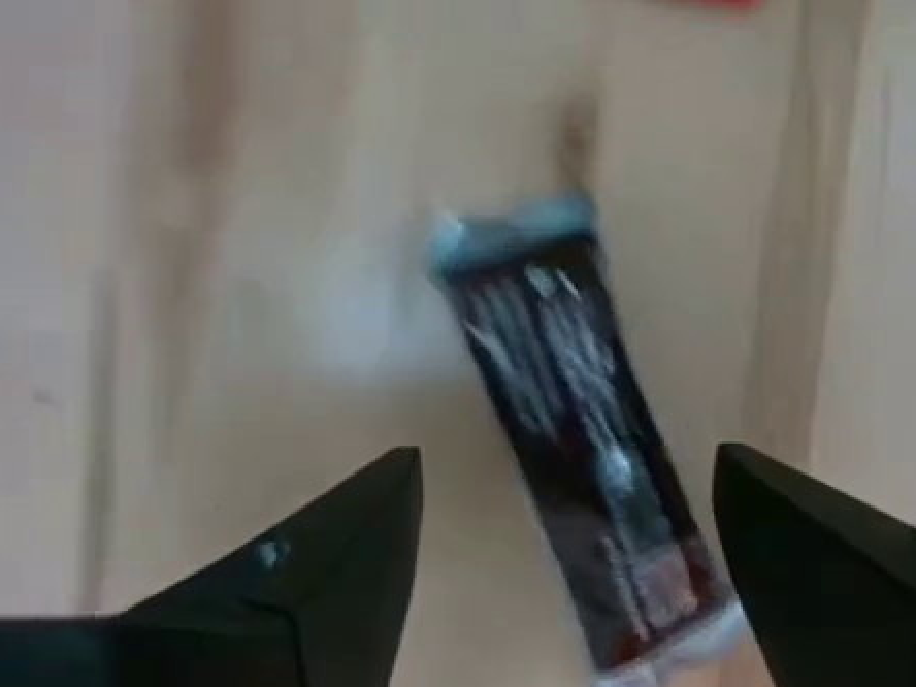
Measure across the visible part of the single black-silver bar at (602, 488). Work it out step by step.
Real span ≈ 9.2 cm
Opposite edges: (501, 212), (672, 675)
Span in pixels = √((672 − 501)² + (675 − 212)²) = 494 px
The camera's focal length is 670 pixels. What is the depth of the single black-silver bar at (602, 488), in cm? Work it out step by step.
Depth = focal length × real span ÷ span in pixels = 670 × 9.2 ÷ 494 = 12.5 cm
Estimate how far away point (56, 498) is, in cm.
12.8
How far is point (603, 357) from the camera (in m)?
0.117
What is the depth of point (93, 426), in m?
0.127
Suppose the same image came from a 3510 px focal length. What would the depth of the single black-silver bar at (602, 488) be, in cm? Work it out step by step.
Depth = focal length × real span ÷ span in pixels = 3510 × 9.2 ÷ 494 = 65.4 cm
